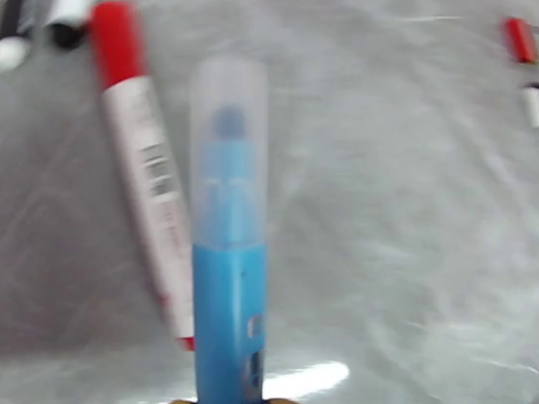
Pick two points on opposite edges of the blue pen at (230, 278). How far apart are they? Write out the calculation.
Actual span ≈ 1.4 cm
Edges: (194, 278), (266, 278)
Apparent span = 266 − 194 = 72 px
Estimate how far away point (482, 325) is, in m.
0.217
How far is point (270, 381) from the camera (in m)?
0.172
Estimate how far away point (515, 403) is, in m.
0.233
